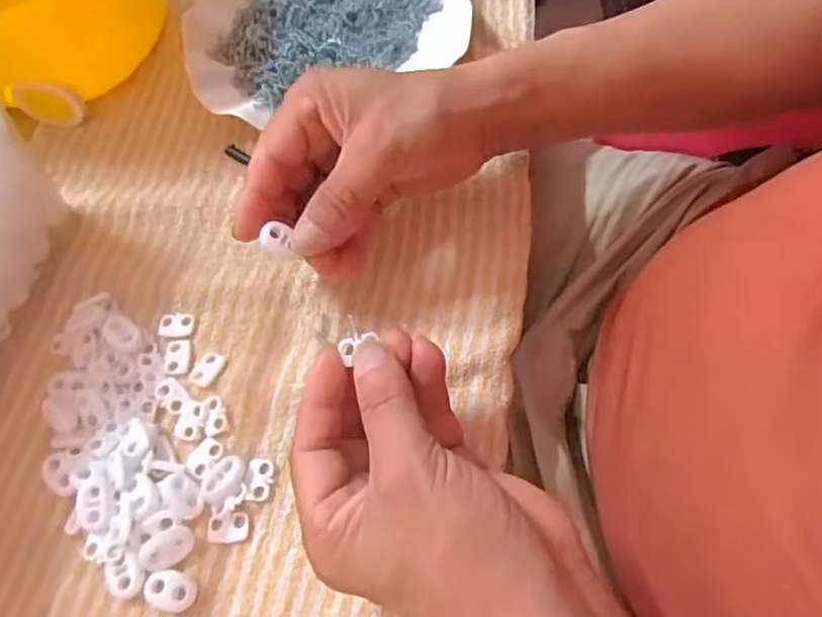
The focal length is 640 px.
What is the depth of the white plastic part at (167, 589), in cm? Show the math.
Opposite edges: (142, 591), (197, 591)
Real size ≈ 2.4 cm
Size in pixels = 197 - 142 = 55 px
Distance from the camera = focal length · real size / size in pixels = 640 · 2.4 / 55 = 27.9 cm
